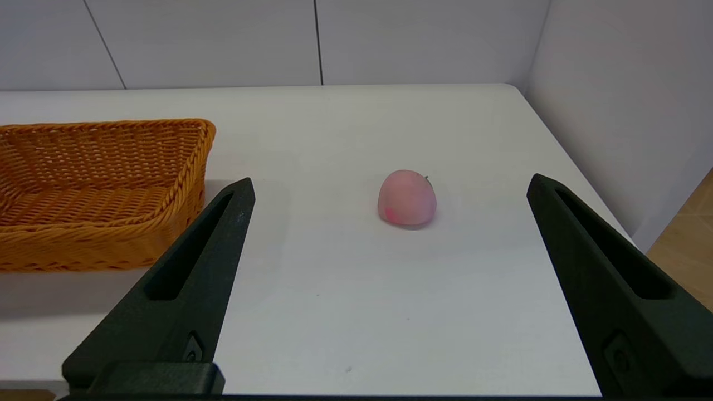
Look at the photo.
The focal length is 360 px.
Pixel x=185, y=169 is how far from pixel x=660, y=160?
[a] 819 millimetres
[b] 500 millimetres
b
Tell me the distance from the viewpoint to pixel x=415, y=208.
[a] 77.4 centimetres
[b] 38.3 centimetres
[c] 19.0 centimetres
b
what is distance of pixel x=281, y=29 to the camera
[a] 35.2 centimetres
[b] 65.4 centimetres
b
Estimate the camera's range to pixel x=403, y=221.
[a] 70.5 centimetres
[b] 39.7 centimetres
b
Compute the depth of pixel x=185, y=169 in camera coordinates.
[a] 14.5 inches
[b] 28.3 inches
a
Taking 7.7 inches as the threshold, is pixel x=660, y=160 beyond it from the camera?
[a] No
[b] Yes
b
